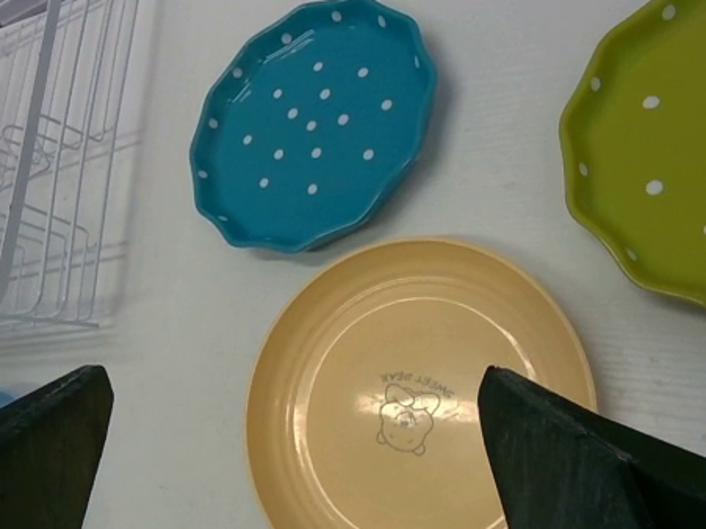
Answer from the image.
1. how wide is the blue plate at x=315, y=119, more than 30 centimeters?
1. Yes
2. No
2.
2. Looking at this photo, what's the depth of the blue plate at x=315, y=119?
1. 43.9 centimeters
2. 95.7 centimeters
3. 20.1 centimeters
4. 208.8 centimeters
1.
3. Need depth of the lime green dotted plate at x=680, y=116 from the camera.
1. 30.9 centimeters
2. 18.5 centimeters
1.
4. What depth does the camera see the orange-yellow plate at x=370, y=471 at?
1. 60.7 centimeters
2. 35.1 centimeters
2.
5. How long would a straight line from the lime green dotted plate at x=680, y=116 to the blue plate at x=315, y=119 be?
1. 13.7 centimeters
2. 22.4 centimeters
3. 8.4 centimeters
2.
